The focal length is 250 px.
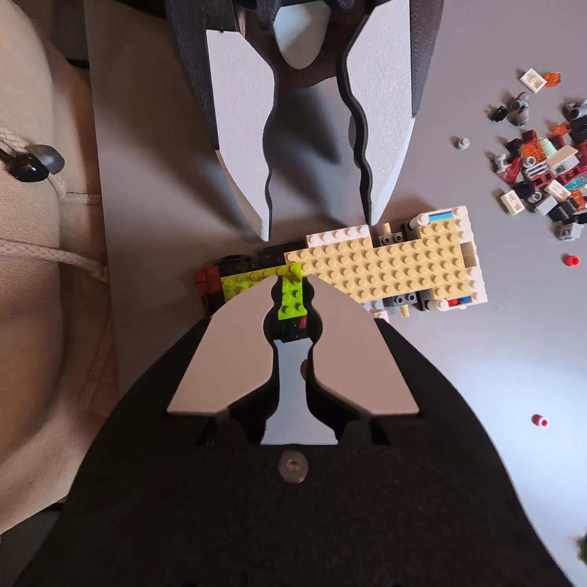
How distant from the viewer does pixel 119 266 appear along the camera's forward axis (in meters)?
0.17

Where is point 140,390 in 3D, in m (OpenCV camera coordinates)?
(-0.042, 0.027, 0.068)

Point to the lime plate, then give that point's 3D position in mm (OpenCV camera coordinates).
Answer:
(292, 298), at (-1, 3, 149)

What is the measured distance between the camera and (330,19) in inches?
4.44

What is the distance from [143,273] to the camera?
16.8 centimetres

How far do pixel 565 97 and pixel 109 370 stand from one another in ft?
1.30

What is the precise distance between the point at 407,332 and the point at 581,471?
159 millimetres

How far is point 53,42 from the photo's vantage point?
18.2 centimetres

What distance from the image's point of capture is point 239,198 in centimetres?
13.6

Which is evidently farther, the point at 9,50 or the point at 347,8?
the point at 9,50

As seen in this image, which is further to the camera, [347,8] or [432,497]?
[347,8]

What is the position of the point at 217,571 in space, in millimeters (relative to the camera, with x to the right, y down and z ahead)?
(-12, 42, 38)

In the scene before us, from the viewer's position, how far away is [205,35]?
0.314 ft

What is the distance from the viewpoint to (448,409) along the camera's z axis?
64 millimetres

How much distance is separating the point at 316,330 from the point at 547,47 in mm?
290

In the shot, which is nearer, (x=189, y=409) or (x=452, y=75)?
(x=189, y=409)

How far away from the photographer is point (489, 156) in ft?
0.60

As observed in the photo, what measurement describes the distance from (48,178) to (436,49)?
273 mm
